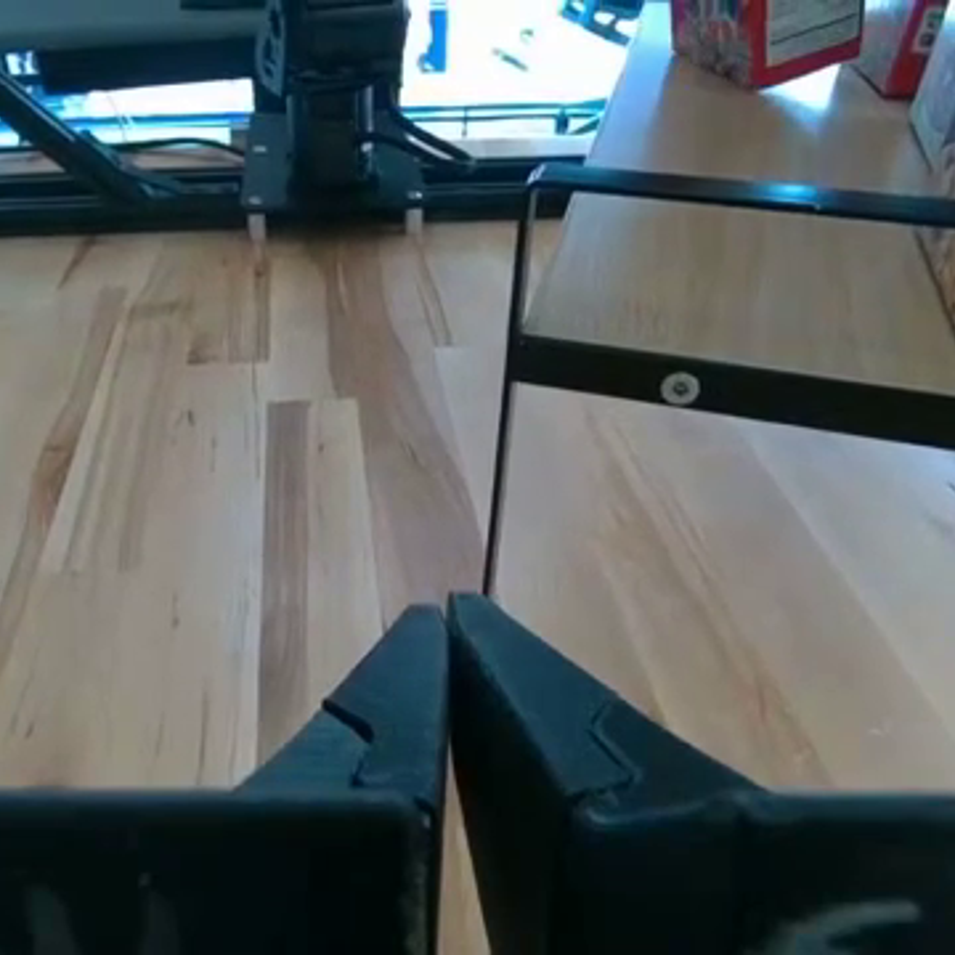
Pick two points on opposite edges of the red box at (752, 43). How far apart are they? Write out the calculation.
True size ≈ 7.8 cm
Edge pixels: (672, 43), (860, 43)
Size in the image = 860 − 672 = 188 px
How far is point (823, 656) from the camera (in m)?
0.299
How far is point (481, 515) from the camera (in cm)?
35.9
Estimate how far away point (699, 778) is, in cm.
6.1
